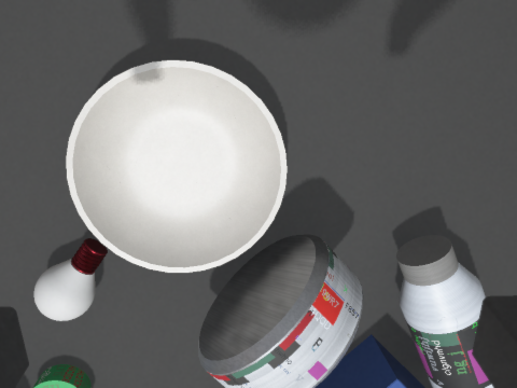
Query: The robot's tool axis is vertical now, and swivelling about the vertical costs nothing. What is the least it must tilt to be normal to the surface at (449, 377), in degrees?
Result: 42 deg
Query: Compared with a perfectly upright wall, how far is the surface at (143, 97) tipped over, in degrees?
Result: 49 deg
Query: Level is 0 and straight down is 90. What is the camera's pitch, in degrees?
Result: 73 deg
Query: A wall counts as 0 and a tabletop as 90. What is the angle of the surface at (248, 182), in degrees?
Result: 54 deg
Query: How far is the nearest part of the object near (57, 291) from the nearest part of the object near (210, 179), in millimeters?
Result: 8 millimeters
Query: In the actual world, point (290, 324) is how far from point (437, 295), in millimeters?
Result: 98 millimeters
